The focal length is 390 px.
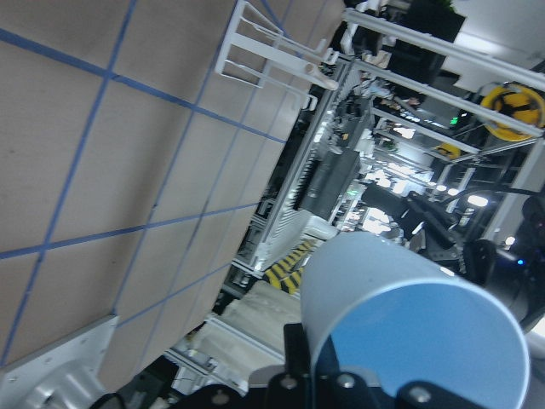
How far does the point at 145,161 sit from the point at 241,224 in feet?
2.509

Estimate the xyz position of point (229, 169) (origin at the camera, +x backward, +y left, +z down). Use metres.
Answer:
(-1.141, 0.135, -0.098)

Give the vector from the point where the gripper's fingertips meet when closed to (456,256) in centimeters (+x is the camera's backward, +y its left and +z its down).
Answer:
(-22.3, -16.4, -0.7)

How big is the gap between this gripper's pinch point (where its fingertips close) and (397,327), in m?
0.053

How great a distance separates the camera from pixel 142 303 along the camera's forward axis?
100.9cm

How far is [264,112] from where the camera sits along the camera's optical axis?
1179 millimetres

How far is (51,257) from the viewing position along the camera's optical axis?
59.5 cm

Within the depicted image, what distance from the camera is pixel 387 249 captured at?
0.163 meters

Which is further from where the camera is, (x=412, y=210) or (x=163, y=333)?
(x=163, y=333)

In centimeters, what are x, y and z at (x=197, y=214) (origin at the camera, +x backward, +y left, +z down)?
(-107.8, 21.6, 2.8)

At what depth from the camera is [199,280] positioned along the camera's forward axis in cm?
134.6

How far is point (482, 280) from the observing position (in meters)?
0.354

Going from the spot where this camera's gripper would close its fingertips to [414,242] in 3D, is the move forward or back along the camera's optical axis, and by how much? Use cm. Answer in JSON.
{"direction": "forward", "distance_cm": 24.0}

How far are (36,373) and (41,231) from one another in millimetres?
280

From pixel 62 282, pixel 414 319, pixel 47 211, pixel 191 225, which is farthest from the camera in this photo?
pixel 191 225

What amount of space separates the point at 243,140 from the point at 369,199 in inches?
28.89

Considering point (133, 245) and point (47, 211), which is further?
point (133, 245)

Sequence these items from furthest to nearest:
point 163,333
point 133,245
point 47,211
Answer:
1. point 163,333
2. point 133,245
3. point 47,211

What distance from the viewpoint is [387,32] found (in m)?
1.258

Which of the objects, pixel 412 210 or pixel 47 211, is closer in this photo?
pixel 412 210

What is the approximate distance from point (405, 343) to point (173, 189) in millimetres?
756

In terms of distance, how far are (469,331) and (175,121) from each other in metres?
0.689

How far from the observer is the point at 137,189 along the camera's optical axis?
740 mm

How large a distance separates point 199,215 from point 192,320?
56.0 centimetres

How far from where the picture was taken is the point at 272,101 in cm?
119.3

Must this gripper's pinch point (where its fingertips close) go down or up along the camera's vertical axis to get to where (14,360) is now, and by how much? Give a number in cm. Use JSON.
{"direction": "down", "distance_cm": 18.7}

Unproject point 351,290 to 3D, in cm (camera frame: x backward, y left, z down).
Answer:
(-13.3, -2.5, 2.9)
